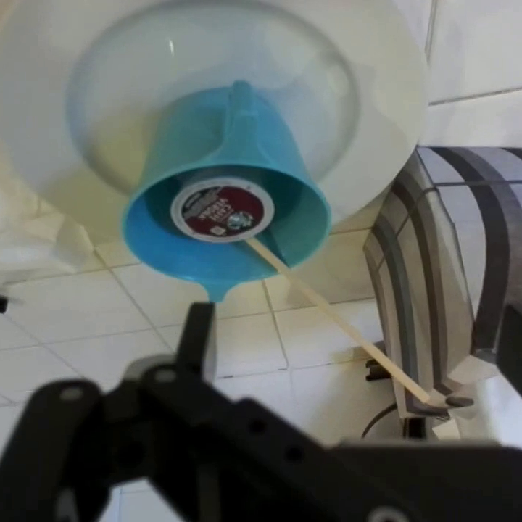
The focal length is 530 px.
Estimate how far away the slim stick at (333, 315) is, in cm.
27.4
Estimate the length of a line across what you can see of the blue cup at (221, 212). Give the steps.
Physical size ≈ 9.8 cm
Edges: (167, 109), (256, 279)
Size in pixels = √((256 − 167)² + (279 − 109)²) = 192 px
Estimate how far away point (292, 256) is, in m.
0.278
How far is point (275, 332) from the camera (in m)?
0.520
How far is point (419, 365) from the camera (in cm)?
31.5
